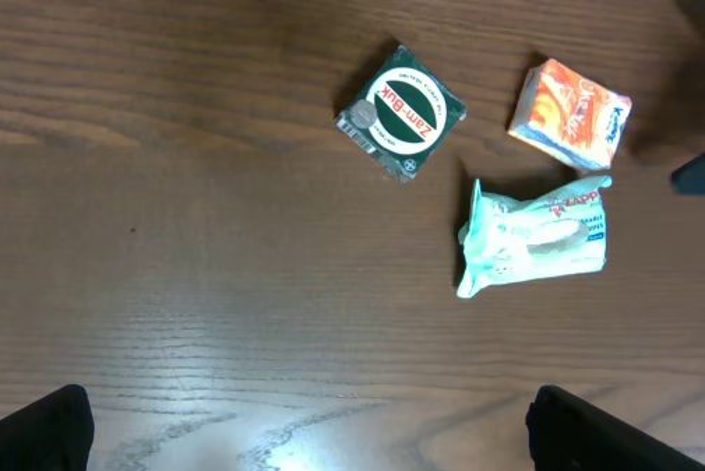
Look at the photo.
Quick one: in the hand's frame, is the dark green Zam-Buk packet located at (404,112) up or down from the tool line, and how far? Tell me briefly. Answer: It's 2.4 cm up in the gripper's frame.
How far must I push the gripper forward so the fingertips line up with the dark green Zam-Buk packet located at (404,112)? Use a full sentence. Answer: Along the tool axis, the dark green Zam-Buk packet located at (404,112) sits beyond the tool tip by 23.7 cm.
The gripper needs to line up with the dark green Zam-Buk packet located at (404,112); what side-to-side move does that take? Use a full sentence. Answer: The lateral offset of the dark green Zam-Buk packet located at (404,112) from the gripper fingertips is 6.4 cm to the right.
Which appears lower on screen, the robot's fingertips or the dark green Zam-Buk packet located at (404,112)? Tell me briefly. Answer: The robot's fingertips are lower in the picture.
